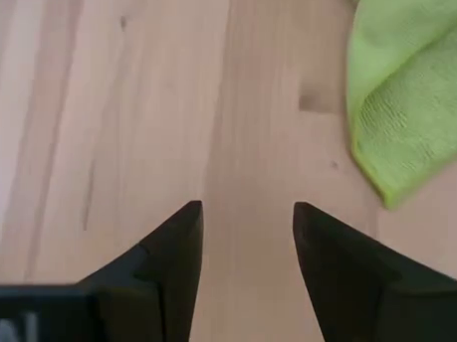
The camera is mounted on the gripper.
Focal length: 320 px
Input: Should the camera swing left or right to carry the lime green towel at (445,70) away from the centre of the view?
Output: left
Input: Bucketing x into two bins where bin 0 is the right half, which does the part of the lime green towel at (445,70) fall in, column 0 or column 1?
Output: column 0
